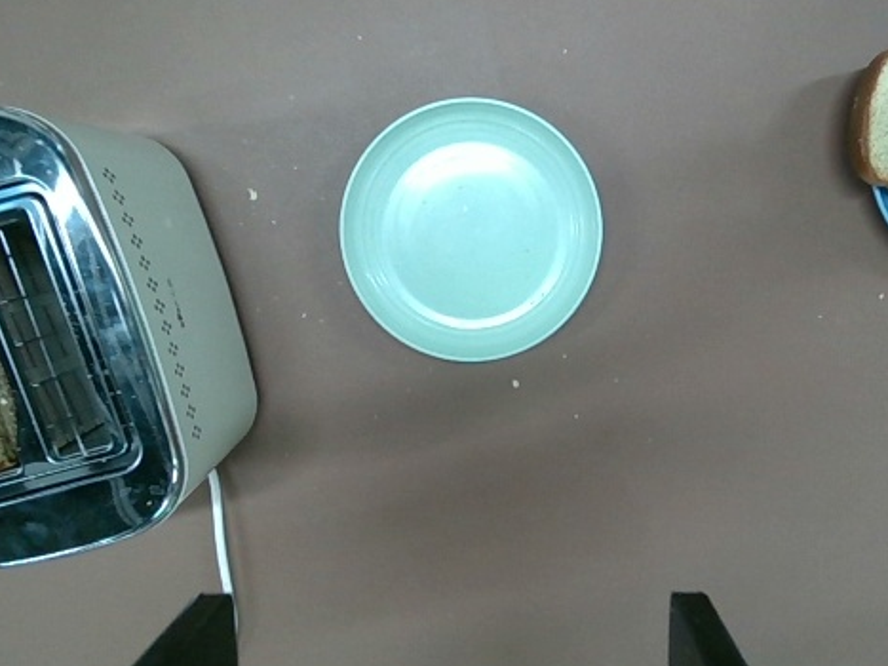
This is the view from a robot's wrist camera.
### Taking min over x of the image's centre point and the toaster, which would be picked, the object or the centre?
The object

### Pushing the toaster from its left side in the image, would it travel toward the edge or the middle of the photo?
The middle

